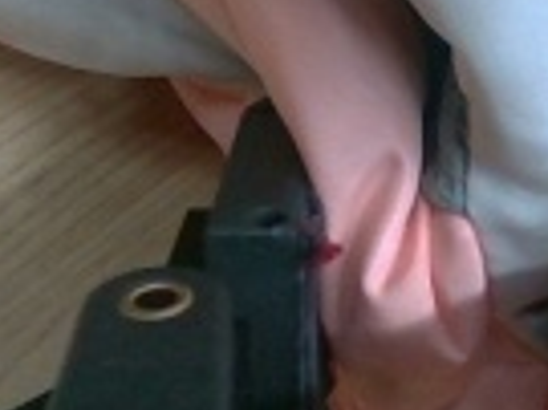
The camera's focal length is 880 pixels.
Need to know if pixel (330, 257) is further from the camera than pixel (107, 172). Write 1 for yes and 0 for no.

0

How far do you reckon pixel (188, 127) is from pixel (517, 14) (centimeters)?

About 6.8 cm

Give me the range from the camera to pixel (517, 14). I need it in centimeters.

About 6.4 cm

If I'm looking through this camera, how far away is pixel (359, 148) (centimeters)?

About 8.0 cm

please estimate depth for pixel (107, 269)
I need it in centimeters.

About 11.4 cm

